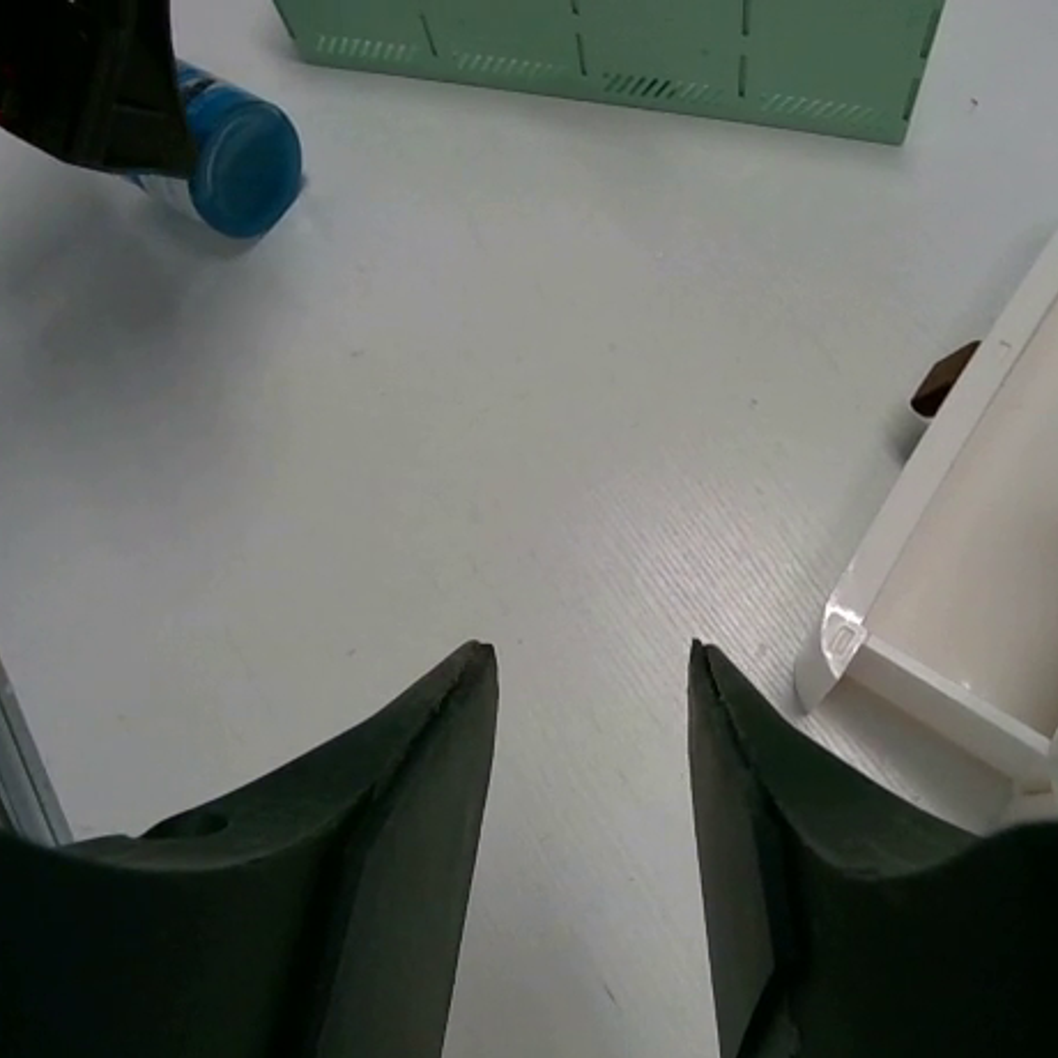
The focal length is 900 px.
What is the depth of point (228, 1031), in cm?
5.7
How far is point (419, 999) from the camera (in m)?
0.10
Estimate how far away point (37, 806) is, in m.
0.37
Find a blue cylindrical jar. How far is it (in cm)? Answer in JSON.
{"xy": [242, 185], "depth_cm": 42.7}
